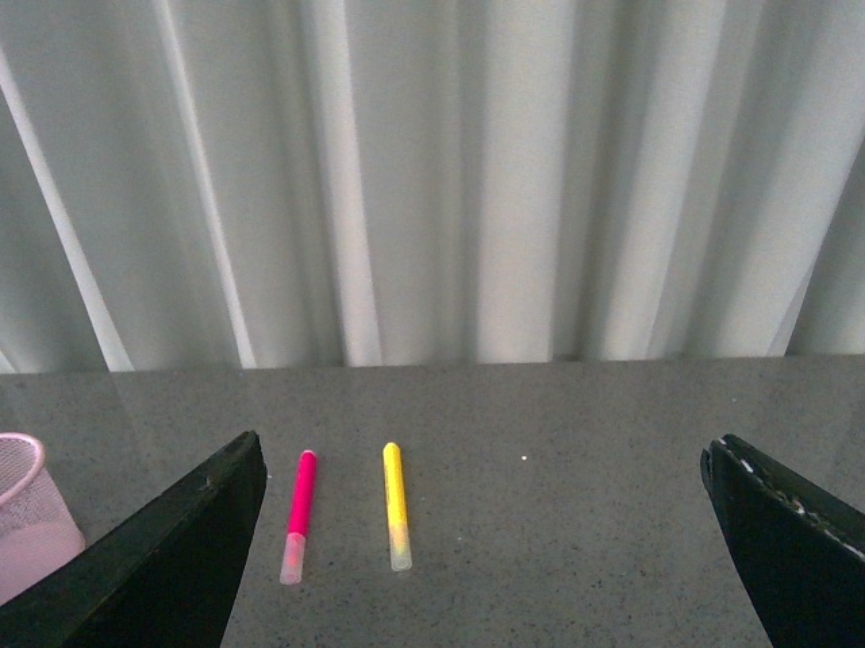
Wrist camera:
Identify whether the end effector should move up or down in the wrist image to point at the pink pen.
down
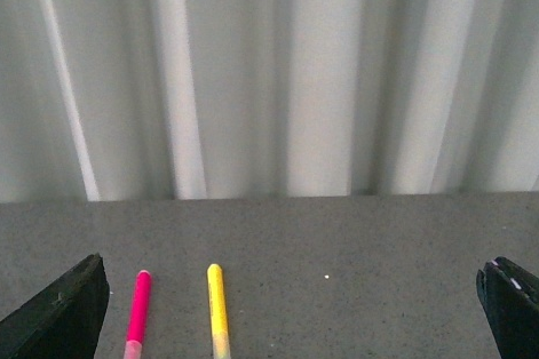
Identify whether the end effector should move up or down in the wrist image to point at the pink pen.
down
